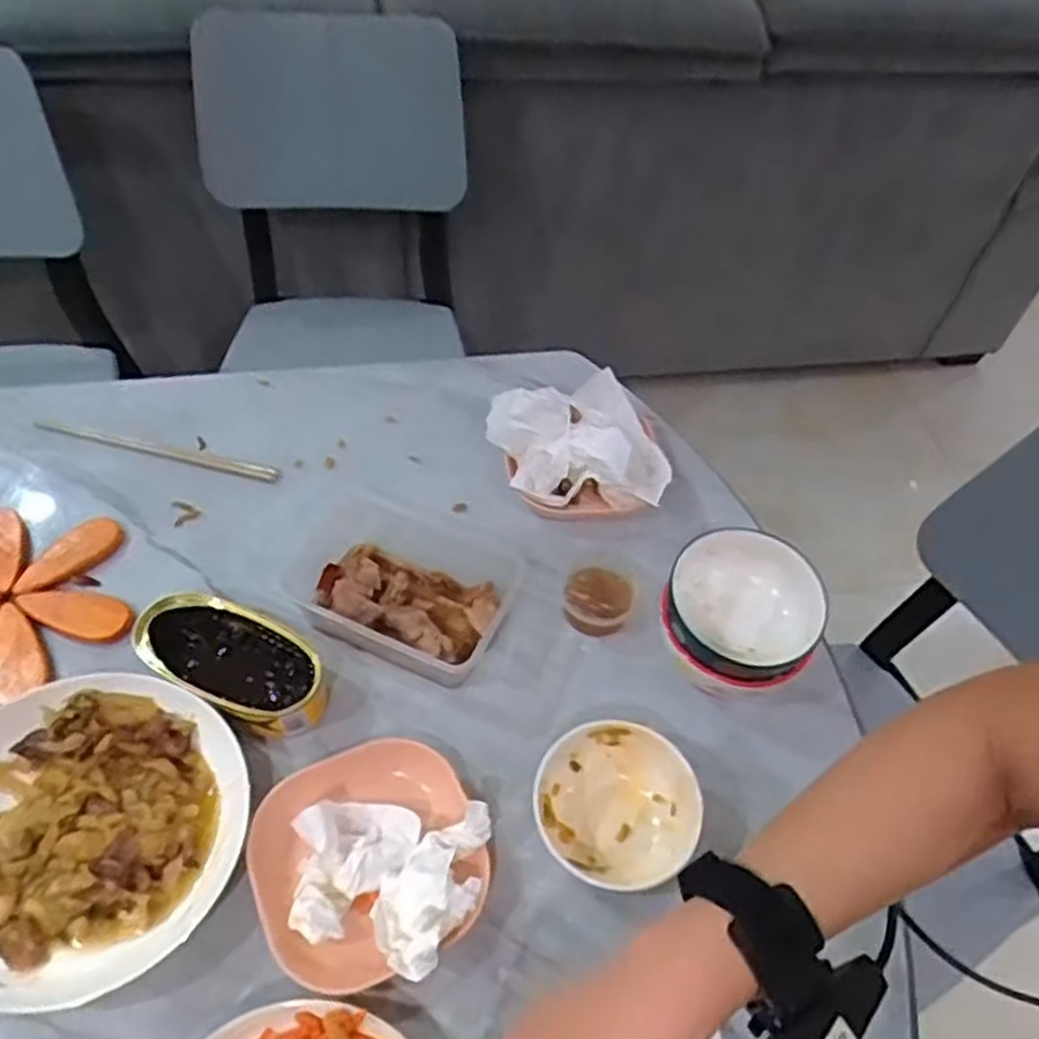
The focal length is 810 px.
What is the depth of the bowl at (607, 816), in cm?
55.7
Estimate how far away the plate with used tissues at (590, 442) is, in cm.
75.5
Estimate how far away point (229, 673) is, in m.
0.581
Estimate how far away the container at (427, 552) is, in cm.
67.2
